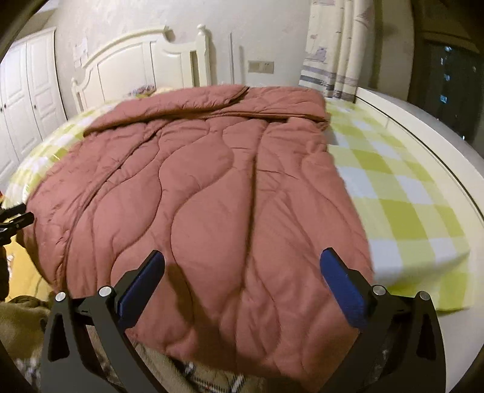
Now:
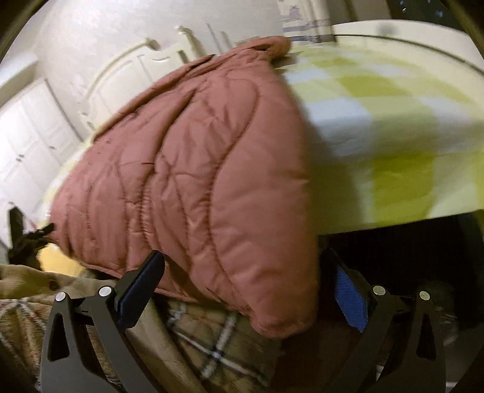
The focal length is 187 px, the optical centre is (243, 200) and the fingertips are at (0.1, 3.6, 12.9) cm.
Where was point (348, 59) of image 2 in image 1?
[381, 157]
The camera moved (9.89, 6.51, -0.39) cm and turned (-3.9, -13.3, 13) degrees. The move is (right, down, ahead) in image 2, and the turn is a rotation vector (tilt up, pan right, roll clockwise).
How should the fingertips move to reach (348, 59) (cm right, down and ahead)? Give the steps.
Match in image 1: (381, 157)
Lens distortion: too large to triangulate
Depth by eye ≈ 16.3 cm
Right of the camera ≈ 13.8 cm
Down from the camera ≈ -18.5 cm
Offset = (right, down, depth) - fingertips = (13.8, -18.5, 16.3) - (0.1, 3.6, 12.9) = (13.7, -22.1, 3.4) cm
Is that point where the fingertips would close? no
